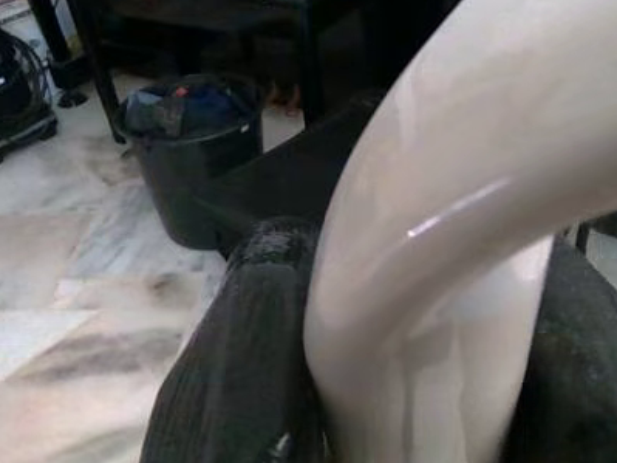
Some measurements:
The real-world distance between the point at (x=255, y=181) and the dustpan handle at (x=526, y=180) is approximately 91cm.
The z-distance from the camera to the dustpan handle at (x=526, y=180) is 7cm.
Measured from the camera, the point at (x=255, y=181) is 97cm away.
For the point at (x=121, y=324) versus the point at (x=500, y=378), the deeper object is the point at (x=121, y=324).
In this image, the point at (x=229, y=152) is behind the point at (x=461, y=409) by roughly 103cm.
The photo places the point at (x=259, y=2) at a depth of 105cm.
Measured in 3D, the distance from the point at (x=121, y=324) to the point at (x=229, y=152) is 36cm.
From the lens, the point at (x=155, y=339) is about 106cm away.
